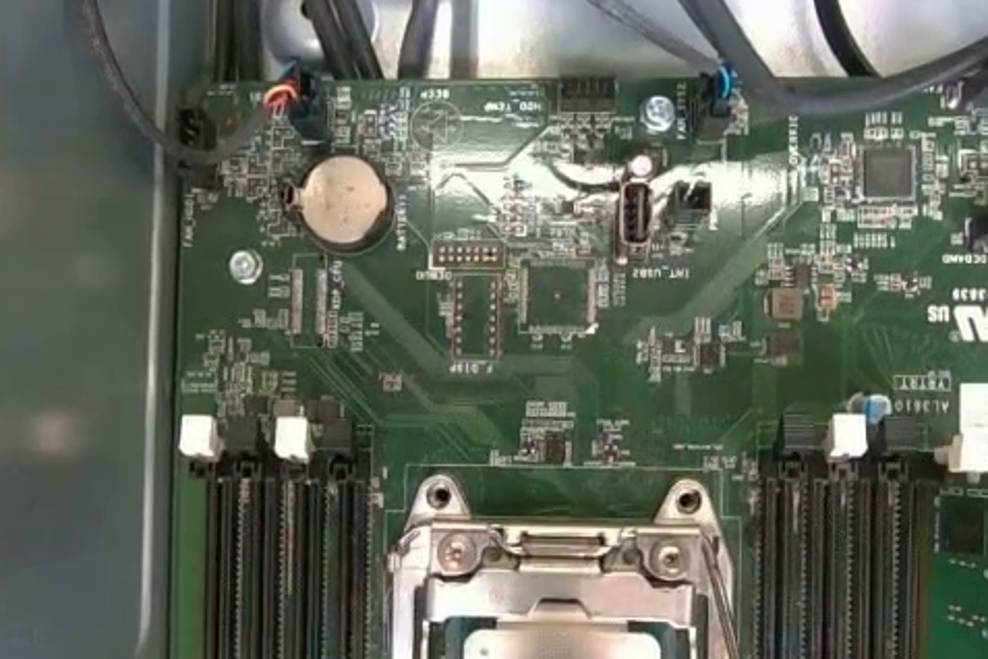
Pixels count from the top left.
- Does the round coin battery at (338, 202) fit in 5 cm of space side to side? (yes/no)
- Yes
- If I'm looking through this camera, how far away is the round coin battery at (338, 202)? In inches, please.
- 7.2 in
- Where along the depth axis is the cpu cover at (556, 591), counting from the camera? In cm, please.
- 17.8 cm
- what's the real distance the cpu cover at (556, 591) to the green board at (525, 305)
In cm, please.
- 6.4 cm
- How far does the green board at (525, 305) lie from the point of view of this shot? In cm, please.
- 18.7 cm
